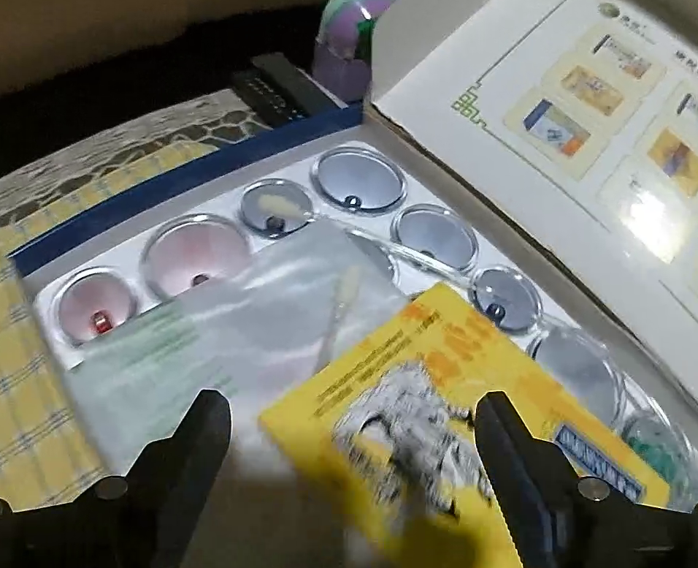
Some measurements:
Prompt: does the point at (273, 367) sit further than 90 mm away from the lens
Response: Yes.

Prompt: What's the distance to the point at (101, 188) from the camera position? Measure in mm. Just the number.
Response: 357

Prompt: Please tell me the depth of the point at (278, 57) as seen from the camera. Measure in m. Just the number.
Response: 0.496

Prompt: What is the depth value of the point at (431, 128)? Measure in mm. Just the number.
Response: 306

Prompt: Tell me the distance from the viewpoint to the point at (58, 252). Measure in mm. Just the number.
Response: 206

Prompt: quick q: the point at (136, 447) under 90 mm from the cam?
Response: No.

